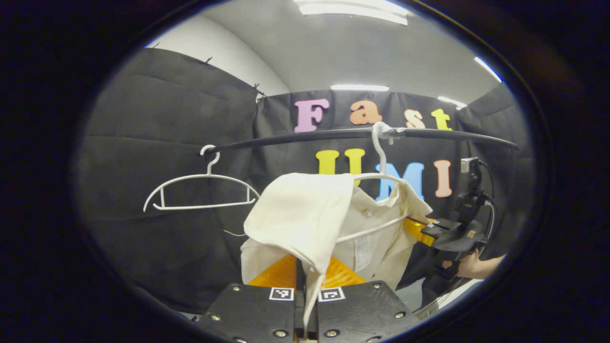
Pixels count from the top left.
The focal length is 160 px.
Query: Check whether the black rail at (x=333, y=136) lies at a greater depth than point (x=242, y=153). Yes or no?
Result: No
